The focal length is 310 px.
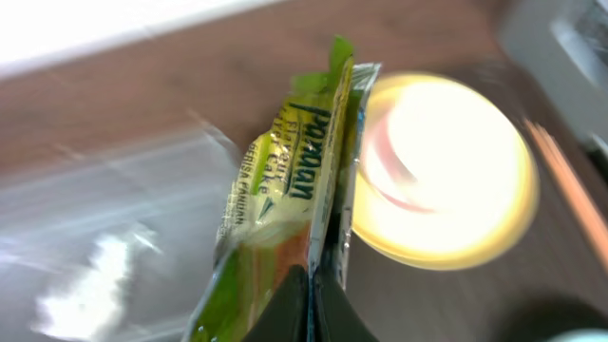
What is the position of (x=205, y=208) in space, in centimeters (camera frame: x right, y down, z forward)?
(-10.1, 3.7, 31.0)

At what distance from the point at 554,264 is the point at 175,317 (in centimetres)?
33.0

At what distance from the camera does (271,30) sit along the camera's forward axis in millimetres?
394

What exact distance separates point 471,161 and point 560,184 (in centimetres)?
14.0

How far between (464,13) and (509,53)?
0.251 ft

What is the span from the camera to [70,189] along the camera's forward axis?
33.8 centimetres

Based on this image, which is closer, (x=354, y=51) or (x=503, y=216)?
(x=503, y=216)

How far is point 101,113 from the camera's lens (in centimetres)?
37.6

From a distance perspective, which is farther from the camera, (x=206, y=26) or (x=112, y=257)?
(x=206, y=26)

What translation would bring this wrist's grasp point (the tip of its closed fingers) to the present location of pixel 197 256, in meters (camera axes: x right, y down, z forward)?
(-0.103, 0.047, 0.196)

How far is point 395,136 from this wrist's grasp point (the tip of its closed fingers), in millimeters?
151

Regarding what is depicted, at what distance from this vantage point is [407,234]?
0.898ft

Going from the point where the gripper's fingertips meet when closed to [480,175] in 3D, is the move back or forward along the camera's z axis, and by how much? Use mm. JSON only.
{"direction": "forward", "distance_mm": 108}

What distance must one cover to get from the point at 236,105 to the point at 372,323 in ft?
0.87

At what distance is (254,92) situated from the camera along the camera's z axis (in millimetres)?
360

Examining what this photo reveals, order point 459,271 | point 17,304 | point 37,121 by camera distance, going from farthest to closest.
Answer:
point 37,121, point 17,304, point 459,271

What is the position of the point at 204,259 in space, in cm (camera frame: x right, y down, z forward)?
(-9.6, 8.3, 29.0)

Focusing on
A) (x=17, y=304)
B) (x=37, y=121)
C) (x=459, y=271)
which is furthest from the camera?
(x=37, y=121)

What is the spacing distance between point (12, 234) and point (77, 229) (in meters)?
0.07

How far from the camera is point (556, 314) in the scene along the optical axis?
0.24 meters

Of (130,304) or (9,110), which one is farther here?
(9,110)

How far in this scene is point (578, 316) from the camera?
0.24m

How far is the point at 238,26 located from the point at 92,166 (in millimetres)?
248

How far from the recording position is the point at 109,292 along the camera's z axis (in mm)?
287

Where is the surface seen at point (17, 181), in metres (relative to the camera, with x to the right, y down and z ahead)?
(-0.332, 0.012, 0.351)

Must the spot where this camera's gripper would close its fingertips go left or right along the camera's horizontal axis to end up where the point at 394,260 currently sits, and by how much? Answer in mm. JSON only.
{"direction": "right", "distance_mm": 79}

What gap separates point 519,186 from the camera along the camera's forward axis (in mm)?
280
